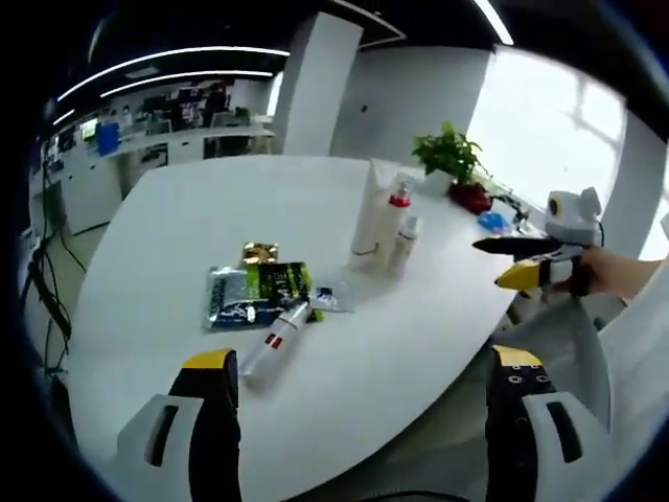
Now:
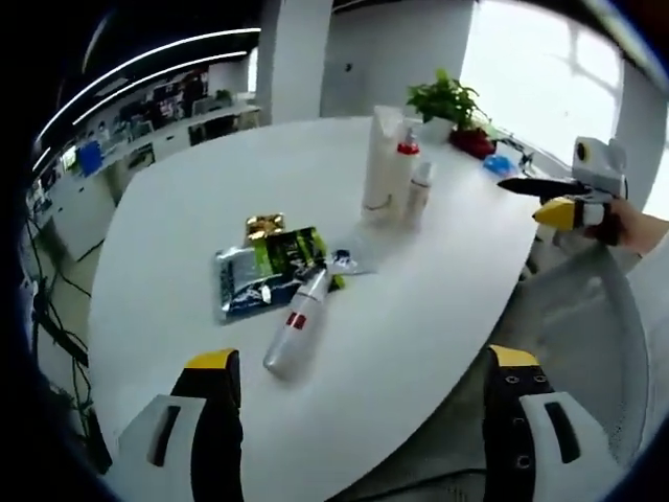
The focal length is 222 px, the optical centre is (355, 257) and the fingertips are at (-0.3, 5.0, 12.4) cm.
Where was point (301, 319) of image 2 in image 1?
[279, 341]
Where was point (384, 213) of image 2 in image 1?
[370, 259]
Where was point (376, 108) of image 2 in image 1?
[374, 161]
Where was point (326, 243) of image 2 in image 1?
[312, 278]
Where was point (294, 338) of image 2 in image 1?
[270, 355]
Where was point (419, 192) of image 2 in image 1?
[404, 244]
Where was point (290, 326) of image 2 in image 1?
[268, 345]
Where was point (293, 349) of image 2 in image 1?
[267, 365]
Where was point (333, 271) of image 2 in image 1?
[315, 305]
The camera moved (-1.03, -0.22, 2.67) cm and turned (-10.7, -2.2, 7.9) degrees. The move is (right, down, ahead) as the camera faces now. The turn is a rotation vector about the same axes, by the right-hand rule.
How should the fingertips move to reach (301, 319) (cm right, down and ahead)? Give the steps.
Same point in image 1: (279, 341)
Lens distortion: too large to triangulate
Estimated depth ≈ 19.4 cm
Right of the camera ≈ -4.9 cm
Down from the camera ≈ 5.7 cm
From the fingertips = (right, down, depth) - fingertips = (-4.9, 5.7, 19.4) - (-0.3, 5.0, 12.4) = (-4.6, 0.7, 7.0) cm
If I closed now, would that point be between the fingertips? no
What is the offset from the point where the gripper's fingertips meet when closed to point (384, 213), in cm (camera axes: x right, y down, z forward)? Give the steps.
Same point in image 1: (370, 259)
Lens distortion: small
With the camera's turn undone = (370, 259) rotated by (10.7, 2.2, -7.9) degrees = (376, 214)
Parallax in x = 376 - 384 = -8 px, too small to triangulate
Estimated depth ≈ 35.0 cm
Right of the camera = (x - centre x) × depth / focal length = (384 - 355) × 35.0 / 222 = 4.6 cm
Down from the camera = (y - centre y) × depth / focal length = (213 - 257) × 35.0 / 222 = -6.9 cm
From the fingertips = (right, down, depth) - fingertips = (4.6, -6.9, 35.0) - (-0.3, 5.0, 12.4) = (4.9, -11.9, 22.6) cm
If I closed now, would that point be between the fingertips? no
